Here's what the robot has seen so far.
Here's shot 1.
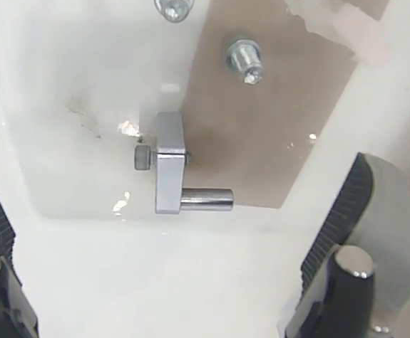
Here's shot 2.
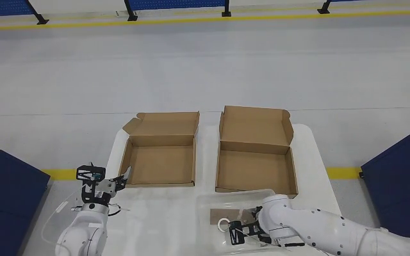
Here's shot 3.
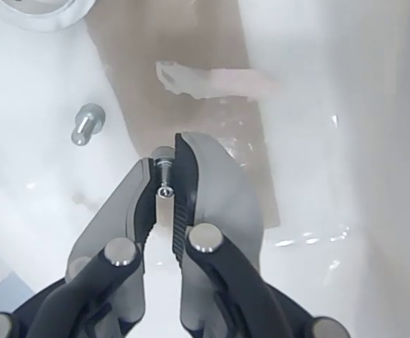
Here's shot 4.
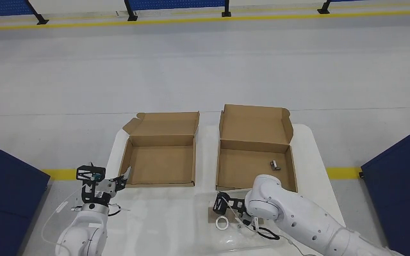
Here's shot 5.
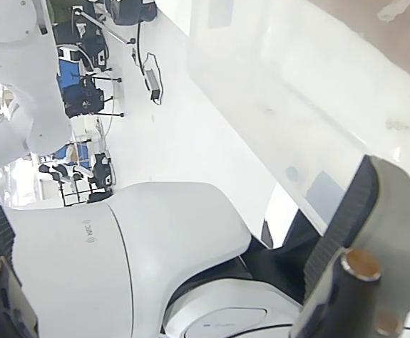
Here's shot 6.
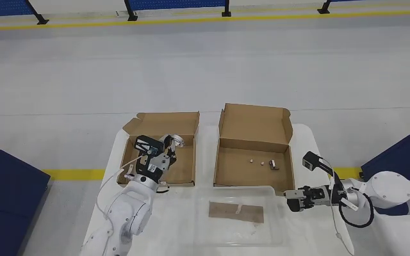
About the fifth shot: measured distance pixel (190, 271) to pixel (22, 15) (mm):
402
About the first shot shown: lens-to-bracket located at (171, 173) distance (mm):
134
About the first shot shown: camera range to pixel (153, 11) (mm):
111
